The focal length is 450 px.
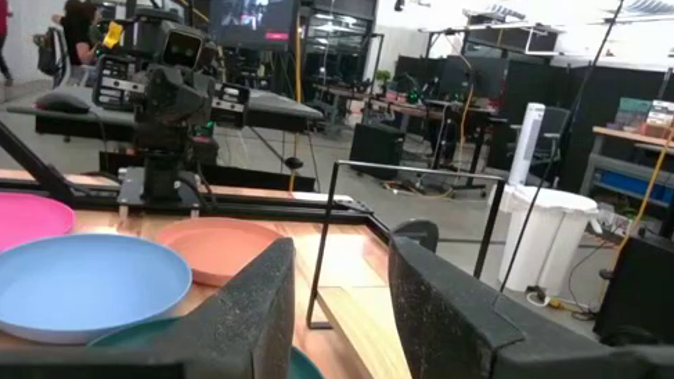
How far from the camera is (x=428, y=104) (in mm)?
4267

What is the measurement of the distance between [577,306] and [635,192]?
1.282 m

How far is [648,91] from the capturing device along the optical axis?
156.47 inches

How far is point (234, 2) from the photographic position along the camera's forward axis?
4.278ft

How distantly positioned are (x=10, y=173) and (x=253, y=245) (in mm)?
423

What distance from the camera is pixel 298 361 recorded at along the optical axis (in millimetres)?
393

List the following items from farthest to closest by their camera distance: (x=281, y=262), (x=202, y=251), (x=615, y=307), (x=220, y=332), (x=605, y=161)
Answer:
(x=605, y=161)
(x=615, y=307)
(x=202, y=251)
(x=281, y=262)
(x=220, y=332)

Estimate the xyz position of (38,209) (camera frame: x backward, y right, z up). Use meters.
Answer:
(-0.590, -0.409, -0.028)

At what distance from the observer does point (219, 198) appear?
75.7cm

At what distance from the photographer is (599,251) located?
2903 millimetres

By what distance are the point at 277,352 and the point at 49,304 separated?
1.464 ft

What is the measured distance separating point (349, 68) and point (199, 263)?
177.13 inches

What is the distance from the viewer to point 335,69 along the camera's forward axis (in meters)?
4.789

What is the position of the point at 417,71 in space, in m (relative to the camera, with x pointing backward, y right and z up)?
(-4.575, 0.801, 1.195)

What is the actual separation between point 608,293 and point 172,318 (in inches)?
89.58

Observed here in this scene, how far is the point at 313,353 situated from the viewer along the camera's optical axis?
0.438m

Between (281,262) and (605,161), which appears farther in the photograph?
(605,161)

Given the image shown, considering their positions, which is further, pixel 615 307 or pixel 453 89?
pixel 453 89

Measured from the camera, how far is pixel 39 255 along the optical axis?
467 mm

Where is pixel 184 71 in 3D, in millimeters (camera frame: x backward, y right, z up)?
(-533, -185, 144)

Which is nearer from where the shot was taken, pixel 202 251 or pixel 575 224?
pixel 202 251

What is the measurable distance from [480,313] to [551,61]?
17.202 ft

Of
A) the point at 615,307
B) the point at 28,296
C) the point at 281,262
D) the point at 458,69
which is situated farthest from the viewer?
the point at 458,69
